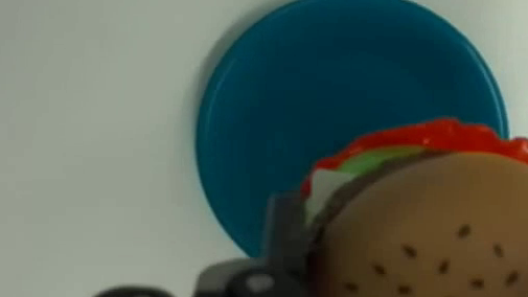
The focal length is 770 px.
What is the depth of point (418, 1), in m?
0.24
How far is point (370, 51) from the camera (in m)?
0.24
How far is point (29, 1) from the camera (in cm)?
25.3
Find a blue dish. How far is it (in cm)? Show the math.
Pixel: (348, 67)
Opposite edges: (197, 165), (465, 38)
Apparent span = √((465 − 197)² + (165 − 38)²) = 297 px
True span ≈ 9.4 cm
Depth = focal length × true span ÷ apparent span = 770 × 9.4 ÷ 297 = 24.4 cm
